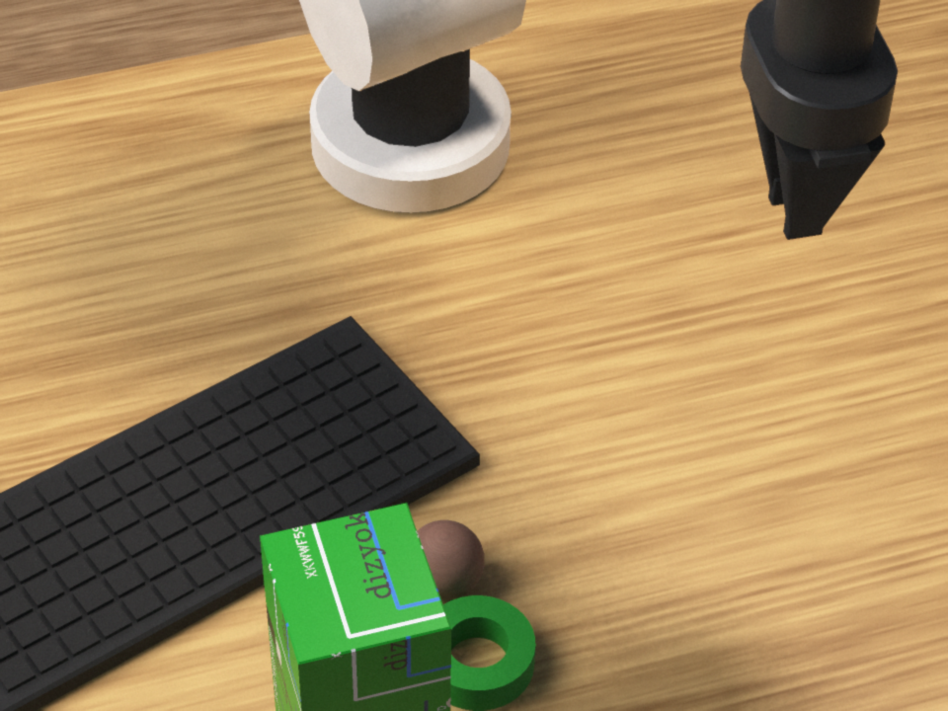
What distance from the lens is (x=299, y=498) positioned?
1.270 m

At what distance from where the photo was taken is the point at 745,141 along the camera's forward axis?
1.492 m

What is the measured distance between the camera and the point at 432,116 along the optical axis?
1.418 m

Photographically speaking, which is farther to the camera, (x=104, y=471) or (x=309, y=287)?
(x=309, y=287)

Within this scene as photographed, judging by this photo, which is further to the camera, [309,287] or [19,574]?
[309,287]

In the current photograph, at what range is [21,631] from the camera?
1.207m

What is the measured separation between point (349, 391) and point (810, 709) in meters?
0.318

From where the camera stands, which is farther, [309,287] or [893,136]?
[893,136]

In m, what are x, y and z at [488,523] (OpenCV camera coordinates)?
(0.008, 0.093, 1.280)

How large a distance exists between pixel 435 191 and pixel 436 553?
29.5cm

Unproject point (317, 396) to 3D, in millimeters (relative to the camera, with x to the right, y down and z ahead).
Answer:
(-89, 23, 1320)

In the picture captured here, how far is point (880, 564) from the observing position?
49.82 inches

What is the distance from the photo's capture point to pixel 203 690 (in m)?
1.204

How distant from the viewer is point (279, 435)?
1.299m

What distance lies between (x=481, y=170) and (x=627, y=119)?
122mm

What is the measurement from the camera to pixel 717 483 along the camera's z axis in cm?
130.2

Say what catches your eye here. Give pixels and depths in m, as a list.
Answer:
- keyboard [204,505]: 1.265 m

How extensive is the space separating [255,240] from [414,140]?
11.6 centimetres
